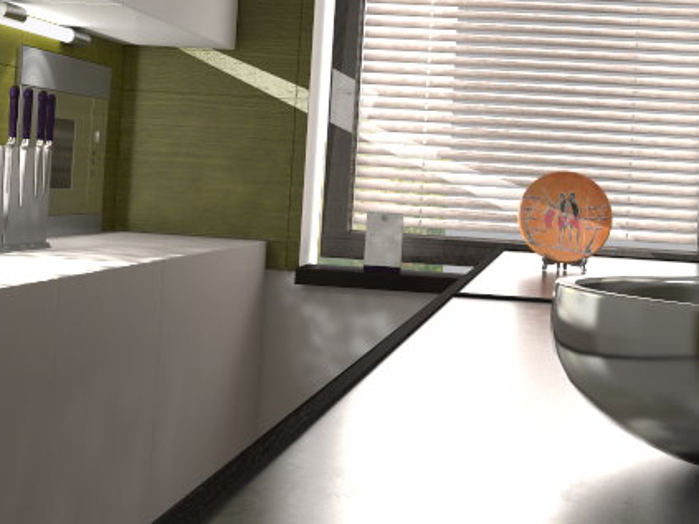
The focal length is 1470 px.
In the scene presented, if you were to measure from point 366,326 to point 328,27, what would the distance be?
931 mm

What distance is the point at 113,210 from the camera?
4310 millimetres

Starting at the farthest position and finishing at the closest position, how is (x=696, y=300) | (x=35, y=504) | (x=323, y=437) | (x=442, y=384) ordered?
1. (x=35, y=504)
2. (x=442, y=384)
3. (x=696, y=300)
4. (x=323, y=437)

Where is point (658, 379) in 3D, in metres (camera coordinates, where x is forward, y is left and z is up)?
(0.80, -0.17, -0.06)

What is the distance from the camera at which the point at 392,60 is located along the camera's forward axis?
436 centimetres

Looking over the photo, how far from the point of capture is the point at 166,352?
129 inches

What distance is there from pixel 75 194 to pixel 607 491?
10.7 ft

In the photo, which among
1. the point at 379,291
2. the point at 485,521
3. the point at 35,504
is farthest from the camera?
the point at 379,291

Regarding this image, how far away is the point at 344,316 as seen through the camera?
4235 millimetres

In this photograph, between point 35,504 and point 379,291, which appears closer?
point 35,504

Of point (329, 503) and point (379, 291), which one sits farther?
point (379, 291)

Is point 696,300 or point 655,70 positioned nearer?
point 696,300

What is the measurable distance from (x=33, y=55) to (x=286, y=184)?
3.09 ft

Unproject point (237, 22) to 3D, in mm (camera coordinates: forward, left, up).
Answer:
(4236, 328, 697)

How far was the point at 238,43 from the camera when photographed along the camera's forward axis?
13.9 ft

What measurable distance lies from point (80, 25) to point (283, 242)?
2.94 ft

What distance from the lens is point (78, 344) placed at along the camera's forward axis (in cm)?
269

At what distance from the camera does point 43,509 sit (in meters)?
2.58

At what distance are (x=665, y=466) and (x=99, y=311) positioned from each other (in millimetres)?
2016

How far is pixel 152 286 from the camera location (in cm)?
313

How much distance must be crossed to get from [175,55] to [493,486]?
141 inches

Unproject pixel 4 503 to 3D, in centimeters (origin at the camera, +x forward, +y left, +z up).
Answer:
(240, 55, -38)

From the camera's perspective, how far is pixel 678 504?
782 millimetres
